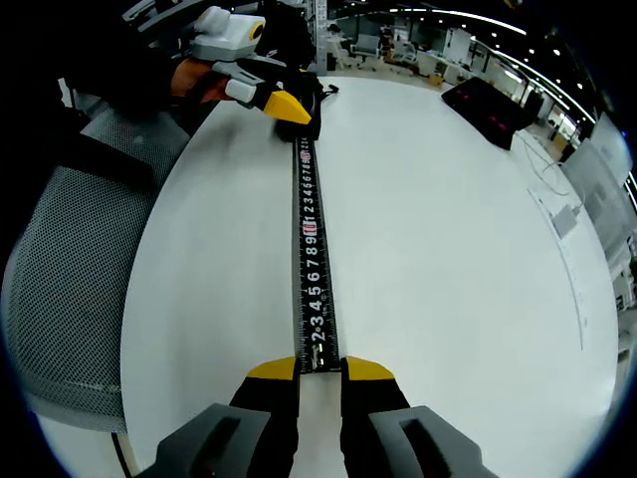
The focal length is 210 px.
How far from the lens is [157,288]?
0.15 metres

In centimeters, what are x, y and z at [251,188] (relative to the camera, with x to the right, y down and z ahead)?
(-7.2, -6.8, 20.2)

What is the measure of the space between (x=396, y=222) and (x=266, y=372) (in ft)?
0.51

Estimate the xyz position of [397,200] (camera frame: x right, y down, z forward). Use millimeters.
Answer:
(74, -52, 190)

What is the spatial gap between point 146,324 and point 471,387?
27.6 centimetres

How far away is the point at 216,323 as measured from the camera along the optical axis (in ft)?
0.45

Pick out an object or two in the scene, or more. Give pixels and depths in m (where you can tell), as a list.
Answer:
- blade (311, 254): 0.151 m
- grey mesh chair (71, 269)

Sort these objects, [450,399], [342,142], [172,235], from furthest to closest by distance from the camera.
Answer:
[342,142], [172,235], [450,399]

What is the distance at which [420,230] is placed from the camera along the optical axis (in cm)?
17.3

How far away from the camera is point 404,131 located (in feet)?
0.84

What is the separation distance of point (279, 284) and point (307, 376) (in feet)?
0.23

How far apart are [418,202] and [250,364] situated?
0.20m

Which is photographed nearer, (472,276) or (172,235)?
(472,276)

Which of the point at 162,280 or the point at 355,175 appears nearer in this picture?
the point at 162,280

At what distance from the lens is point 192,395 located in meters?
0.11

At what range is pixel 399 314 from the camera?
14.0 centimetres

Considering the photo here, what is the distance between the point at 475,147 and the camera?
24.8cm

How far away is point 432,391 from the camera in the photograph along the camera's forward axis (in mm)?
111
